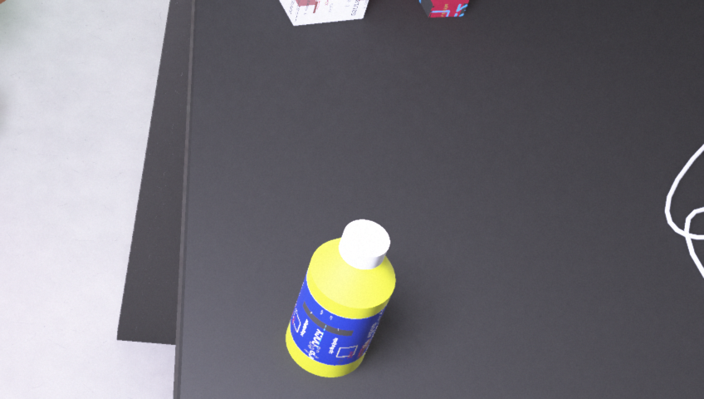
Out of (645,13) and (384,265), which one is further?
(645,13)

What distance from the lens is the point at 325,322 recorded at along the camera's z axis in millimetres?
754

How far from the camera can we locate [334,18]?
104.9 cm

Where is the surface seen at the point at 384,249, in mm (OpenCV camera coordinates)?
(21, 32, 727)

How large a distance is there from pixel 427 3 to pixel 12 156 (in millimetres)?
1059

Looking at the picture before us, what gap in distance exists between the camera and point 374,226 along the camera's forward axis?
2.422ft

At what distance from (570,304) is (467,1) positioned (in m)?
0.338

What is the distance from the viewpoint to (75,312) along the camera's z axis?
69.12 inches

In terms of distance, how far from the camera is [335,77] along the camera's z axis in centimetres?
100.3

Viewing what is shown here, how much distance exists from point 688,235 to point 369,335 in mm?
343

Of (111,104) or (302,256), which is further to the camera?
(111,104)

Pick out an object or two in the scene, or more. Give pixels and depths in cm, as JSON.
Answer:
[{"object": "bottle", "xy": [341, 301], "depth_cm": 73.6}]

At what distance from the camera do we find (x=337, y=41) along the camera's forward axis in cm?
103.5

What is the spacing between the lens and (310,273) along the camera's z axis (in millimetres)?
748

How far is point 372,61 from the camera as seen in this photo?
1029 mm

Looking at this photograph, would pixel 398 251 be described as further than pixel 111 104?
No

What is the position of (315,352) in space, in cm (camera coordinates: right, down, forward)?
(-2.5, 10.3, 77.8)

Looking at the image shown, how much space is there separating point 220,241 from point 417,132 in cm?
21.9
